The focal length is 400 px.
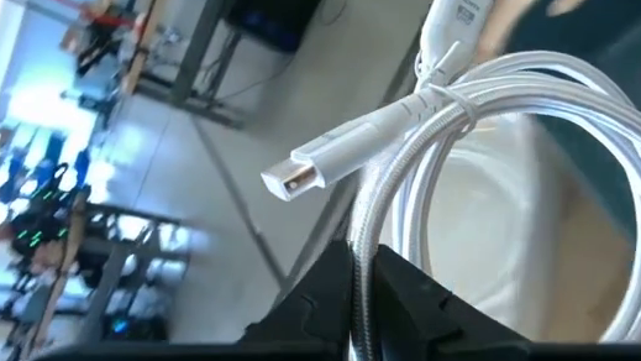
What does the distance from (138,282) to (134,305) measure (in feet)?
0.62

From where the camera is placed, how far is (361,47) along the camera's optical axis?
206.5 cm

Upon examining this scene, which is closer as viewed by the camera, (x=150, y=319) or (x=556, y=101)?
(x=556, y=101)

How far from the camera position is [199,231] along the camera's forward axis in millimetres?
3008

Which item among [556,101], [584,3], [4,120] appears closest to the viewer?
[556,101]

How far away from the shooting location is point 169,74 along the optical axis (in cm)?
268.5

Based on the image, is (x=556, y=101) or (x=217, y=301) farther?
(x=217, y=301)

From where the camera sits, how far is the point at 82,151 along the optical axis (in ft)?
12.45

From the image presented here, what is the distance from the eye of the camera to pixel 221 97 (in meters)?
3.35

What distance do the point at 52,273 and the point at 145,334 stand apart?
78.8 centimetres

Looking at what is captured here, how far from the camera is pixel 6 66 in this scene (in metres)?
3.43

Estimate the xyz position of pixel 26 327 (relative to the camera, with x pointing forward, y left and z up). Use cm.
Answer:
(291.7, 217.3, -108.2)

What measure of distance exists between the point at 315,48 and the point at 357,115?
71.5cm

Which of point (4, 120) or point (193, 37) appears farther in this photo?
point (4, 120)

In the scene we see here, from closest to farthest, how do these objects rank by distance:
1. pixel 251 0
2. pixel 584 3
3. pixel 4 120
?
1. pixel 584 3
2. pixel 251 0
3. pixel 4 120

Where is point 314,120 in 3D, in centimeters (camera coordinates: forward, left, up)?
(221.1, 3.3, 32.8)

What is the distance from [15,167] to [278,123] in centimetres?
262.4

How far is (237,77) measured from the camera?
126.77 inches

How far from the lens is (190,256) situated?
9.878ft

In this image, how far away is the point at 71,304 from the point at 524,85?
385.4 centimetres

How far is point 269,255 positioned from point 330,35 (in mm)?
1302

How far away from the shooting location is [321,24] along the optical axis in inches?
96.54

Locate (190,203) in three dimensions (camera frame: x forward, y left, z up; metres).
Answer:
(3.297, 1.066, -0.189)
